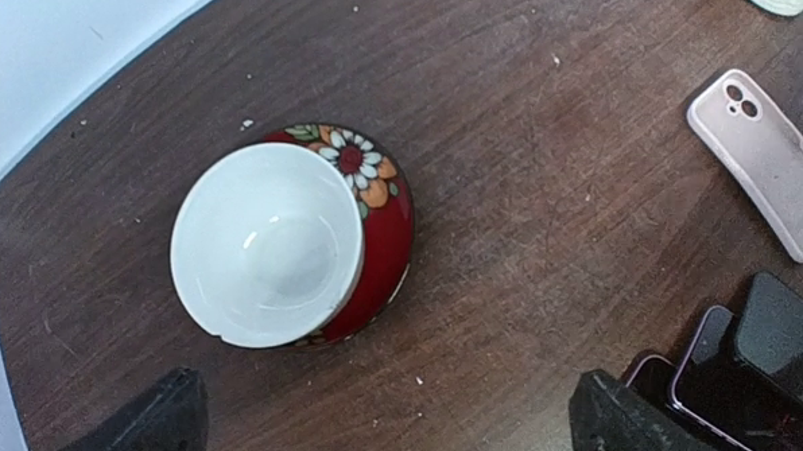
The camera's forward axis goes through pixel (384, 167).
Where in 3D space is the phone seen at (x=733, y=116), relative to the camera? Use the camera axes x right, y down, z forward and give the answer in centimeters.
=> (26.8, -3.9, 27.7)
